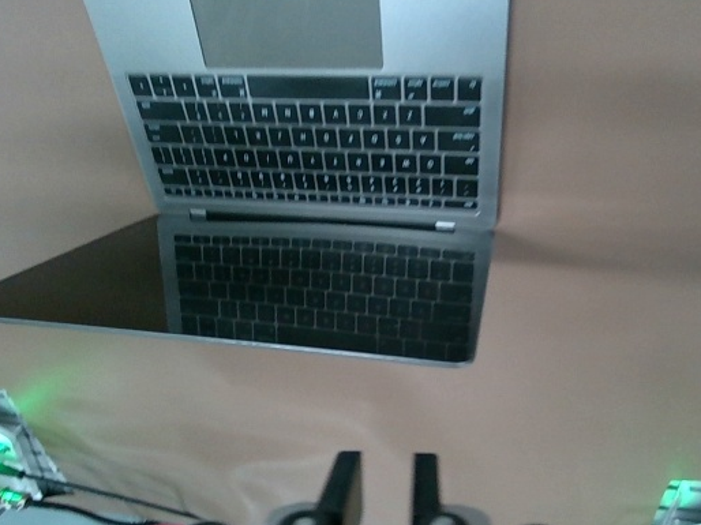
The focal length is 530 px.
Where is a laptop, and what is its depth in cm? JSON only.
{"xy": [312, 107], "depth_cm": 39.4}
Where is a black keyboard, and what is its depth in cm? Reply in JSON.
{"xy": [382, 141], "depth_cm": 40.0}
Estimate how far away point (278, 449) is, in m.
0.646
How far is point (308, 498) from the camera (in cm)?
69.3
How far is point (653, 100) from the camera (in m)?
0.361
